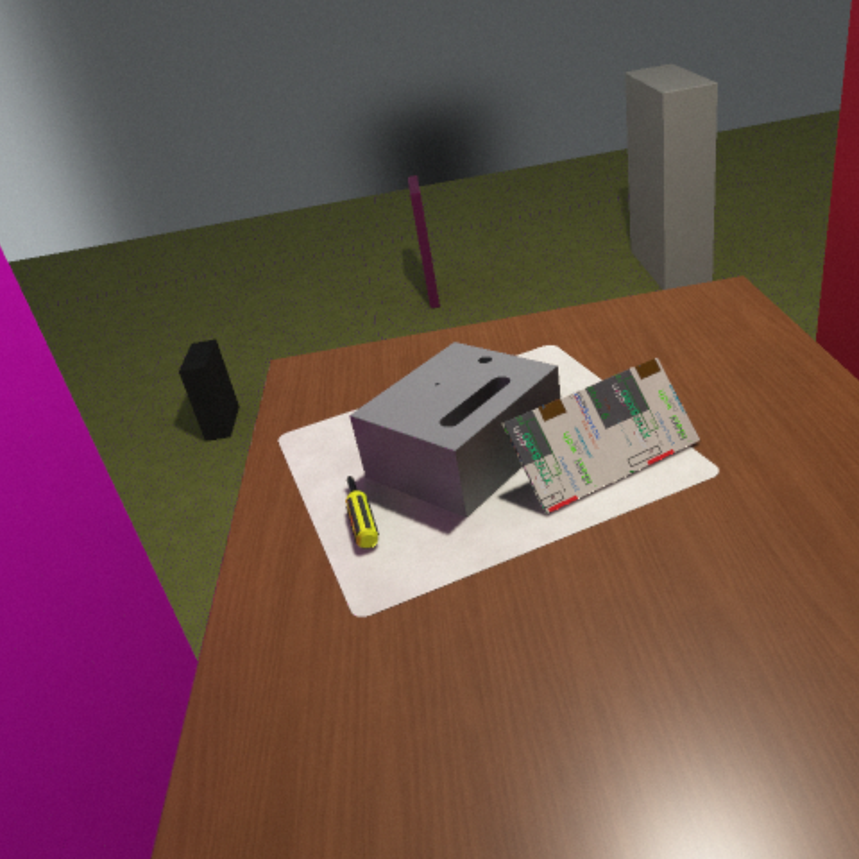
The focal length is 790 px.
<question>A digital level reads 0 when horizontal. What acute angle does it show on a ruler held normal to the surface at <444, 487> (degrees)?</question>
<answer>0 degrees</answer>
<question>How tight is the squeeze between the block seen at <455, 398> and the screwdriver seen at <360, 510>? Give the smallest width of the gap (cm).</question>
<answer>1.5 centimeters</answer>
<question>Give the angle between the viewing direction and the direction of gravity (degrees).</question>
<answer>58 degrees</answer>
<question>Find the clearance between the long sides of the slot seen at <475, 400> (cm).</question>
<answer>2.0 centimeters</answer>
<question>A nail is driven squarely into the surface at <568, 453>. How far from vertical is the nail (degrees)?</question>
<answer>48 degrees</answer>
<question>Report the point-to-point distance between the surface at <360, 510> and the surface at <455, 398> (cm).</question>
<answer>13.7 centimeters</answer>
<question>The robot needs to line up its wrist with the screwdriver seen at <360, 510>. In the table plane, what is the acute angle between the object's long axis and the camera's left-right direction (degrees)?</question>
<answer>76 degrees</answer>
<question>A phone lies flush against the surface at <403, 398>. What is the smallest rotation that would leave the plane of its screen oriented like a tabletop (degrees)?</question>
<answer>0 degrees</answer>
